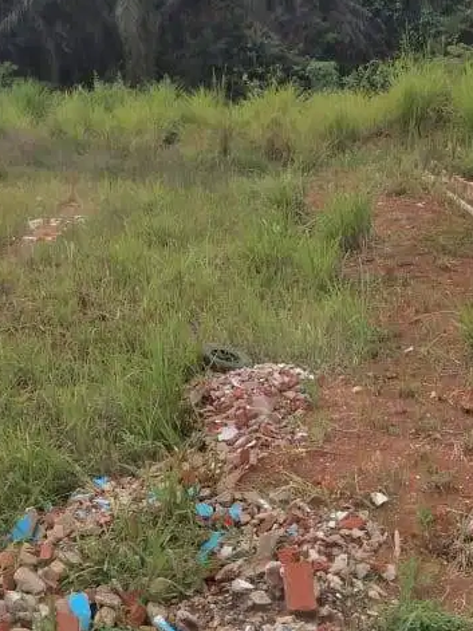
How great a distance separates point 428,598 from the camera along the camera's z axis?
315 centimetres

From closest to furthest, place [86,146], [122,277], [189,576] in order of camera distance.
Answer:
[189,576] → [122,277] → [86,146]

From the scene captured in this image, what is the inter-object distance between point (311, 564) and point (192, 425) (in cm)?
128

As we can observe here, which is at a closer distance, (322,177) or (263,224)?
(263,224)

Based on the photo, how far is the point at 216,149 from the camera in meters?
11.9

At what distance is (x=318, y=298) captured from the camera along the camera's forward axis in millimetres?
5812

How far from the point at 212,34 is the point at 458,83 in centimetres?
1477

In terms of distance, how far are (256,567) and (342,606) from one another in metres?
0.32

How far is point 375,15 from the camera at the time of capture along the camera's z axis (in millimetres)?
28248

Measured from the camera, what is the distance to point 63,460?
3991 mm

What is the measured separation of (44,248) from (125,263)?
95 centimetres

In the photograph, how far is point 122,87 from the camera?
1686 centimetres

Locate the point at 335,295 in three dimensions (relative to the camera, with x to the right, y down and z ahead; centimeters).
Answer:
(58, -13, 570)

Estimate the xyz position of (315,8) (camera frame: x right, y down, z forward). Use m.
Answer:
(2.27, -8.78, 26.70)

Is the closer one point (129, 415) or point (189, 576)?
point (189, 576)

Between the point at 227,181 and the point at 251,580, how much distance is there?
6.97 meters

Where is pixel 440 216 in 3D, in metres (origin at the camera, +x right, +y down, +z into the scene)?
(1.56, -0.77, 7.37)

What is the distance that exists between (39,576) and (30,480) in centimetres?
68

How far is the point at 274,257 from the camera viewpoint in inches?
254

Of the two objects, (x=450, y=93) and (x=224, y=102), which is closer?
(x=450, y=93)

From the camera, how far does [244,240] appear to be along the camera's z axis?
6972mm

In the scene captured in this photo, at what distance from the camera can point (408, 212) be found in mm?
7608

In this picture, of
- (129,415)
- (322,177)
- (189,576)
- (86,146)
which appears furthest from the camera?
(86,146)
